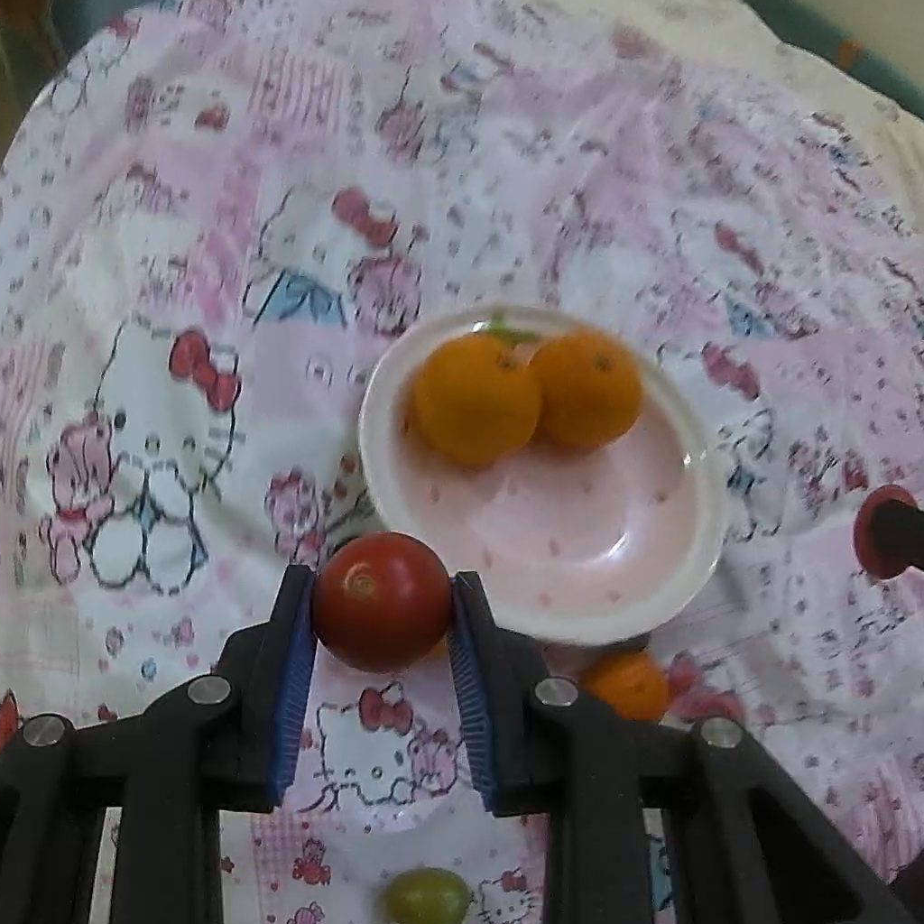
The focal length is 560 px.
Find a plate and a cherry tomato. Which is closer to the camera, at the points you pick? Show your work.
Plate: pixel (589, 549), depth ≈ 26.0 cm
Cherry tomato: pixel (383, 593), depth ≈ 10.4 cm
Depths: 10.4 < 26.0
Closer: cherry tomato
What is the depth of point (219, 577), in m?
0.228
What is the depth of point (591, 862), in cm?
4.6
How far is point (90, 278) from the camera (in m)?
0.284
